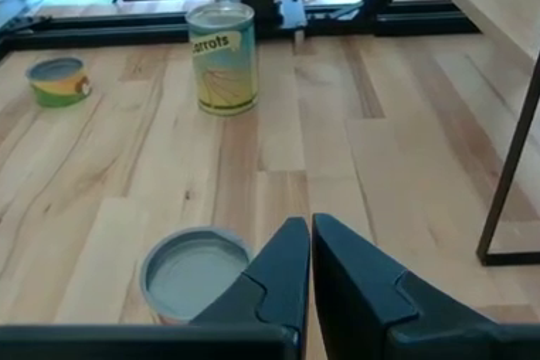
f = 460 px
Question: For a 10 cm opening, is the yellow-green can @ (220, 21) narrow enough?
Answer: yes

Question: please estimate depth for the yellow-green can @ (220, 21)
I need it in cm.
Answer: Around 44.2 cm.

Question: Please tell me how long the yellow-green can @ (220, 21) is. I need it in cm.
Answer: I make the yellow-green can @ (220, 21) about 11.4 cm.

